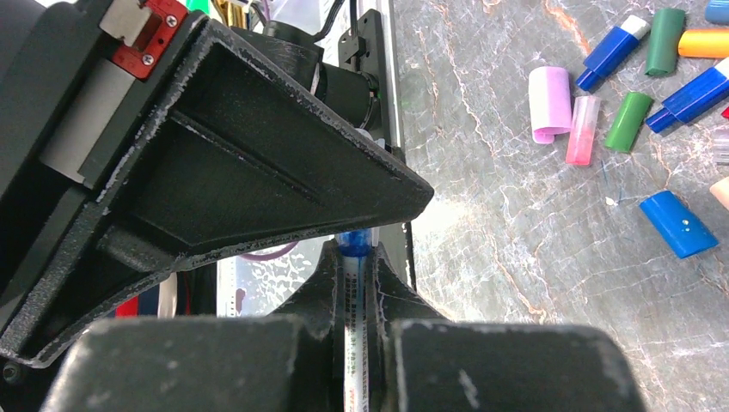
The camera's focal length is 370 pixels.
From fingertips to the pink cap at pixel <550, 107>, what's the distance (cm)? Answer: The pink cap at pixel <550, 107> is located 15.4 centimetres from the end effector's fingertips.
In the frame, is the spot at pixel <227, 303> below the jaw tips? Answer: Yep.
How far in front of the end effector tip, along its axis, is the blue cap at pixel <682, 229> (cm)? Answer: For the fingertips to be even with the blue cap at pixel <682, 229>, the arm must advance 1.9 centimetres.
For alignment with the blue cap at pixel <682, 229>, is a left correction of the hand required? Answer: Nope
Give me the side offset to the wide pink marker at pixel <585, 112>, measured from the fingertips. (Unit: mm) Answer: Compared with the fingertips, the wide pink marker at pixel <585, 112> sits off to the side by 130 millimetres to the right.
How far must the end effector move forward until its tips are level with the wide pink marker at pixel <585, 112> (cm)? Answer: The fingertips would draw level with the wide pink marker at pixel <585, 112> after a forward move of 9.5 centimetres.
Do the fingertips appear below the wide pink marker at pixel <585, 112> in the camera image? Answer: Yep.
